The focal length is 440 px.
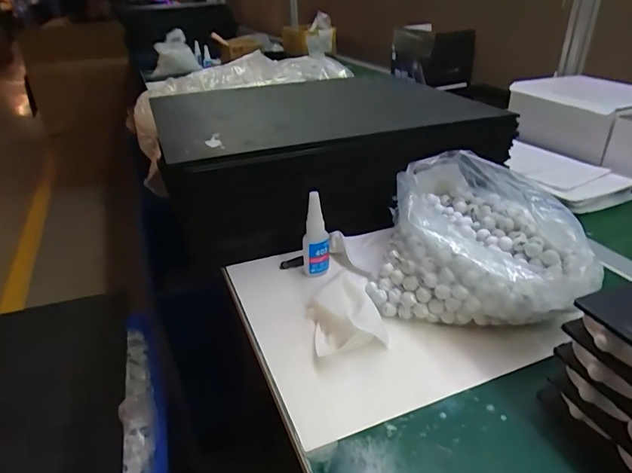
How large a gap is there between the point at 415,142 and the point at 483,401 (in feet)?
1.163

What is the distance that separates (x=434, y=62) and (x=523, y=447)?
1.188 m

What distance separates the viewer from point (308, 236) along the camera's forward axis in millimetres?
548

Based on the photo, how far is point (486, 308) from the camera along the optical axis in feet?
1.461

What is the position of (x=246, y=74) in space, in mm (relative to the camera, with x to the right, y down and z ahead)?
(-184, -432, 1183)

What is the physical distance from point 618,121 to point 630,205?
0.157 metres

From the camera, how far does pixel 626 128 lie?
2.506 ft

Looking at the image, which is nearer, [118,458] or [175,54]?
[118,458]

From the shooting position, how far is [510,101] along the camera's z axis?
1.005 meters

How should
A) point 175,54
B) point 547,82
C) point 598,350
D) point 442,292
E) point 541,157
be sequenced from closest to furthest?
1. point 598,350
2. point 442,292
3. point 541,157
4. point 547,82
5. point 175,54

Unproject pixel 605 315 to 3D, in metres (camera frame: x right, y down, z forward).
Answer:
(0.209, 0.057, 0.319)

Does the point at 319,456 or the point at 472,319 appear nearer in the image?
the point at 319,456

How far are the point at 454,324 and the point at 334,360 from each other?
13.7cm

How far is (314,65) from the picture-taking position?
1.308 meters

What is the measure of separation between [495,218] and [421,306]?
169 mm

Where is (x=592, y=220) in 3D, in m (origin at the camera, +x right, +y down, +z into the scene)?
(0.434, -0.025, 0.695)

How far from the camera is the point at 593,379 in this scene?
332mm

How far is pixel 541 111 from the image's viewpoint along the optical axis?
1041 millimetres

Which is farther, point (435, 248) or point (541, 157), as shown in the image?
point (541, 157)

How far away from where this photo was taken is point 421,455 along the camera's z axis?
0.350 meters

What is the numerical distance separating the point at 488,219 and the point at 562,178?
0.991 ft

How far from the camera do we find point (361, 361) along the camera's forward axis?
43.3 centimetres

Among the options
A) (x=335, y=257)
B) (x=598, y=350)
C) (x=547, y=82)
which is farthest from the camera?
(x=547, y=82)
